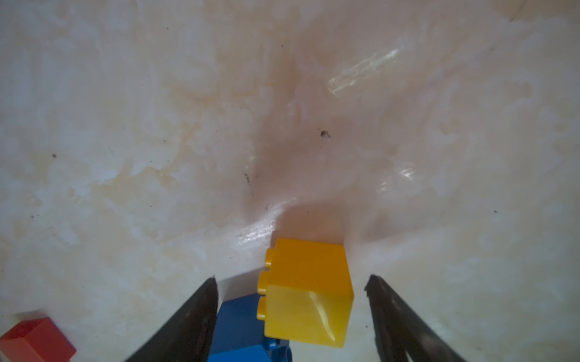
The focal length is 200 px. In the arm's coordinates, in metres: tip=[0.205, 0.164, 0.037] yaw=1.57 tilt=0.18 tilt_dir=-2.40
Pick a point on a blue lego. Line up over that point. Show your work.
Blue lego: at (240, 343)
Spot straight below the gripper: (289, 288)
Error right in the picture ≈ -0.026 m
Error up in the picture ≈ -0.038 m
Picture right, in the arm's axes = (cos(yaw), sin(yaw)) = (cos(1.57), sin(1.57)) = (0.001, 1.000)
Picture up, in the arm's axes = (-sin(yaw), cos(yaw)) = (-1.000, 0.001)
Move = error right * picture right + error up * picture up = -0.026 * (0.001, 1.000) + (-0.038) * (-1.000, 0.001) = (0.038, -0.026) m
New position = tip + move = (0.205, 0.164) + (0.038, -0.026) = (0.243, 0.138) m
Length of the move = sqrt(0.038^2 + (-0.026)^2) = 0.046 m
Lined up already (within 0.02 m)? 0.046 >= 0.02, so no
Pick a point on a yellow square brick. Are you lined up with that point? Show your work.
Yellow square brick: at (304, 307)
Spot straight below the gripper: (289, 288)
Error right in the picture ≈ 0.007 m
Error up in the picture ≈ -0.005 m
Picture right, in the arm's axes = (cos(yaw), sin(yaw)) = (cos(1.57), sin(1.57)) = (0.001, 1.000)
Picture up, in the arm's axes = (-sin(yaw), cos(yaw)) = (-1.000, 0.001)
Move = error right * picture right + error up * picture up = 0.007 * (0.001, 1.000) + (-0.005) * (-1.000, 0.001) = (0.005, 0.007) m
New position = tip + move = (0.205, 0.164) + (0.005, 0.007) = (0.210, 0.171) m
Length of the move = sqrt(0.005^2 + 0.007^2) = 0.009 m
Lined up (within 0.02 m)? 0.009 < 0.02, so yes
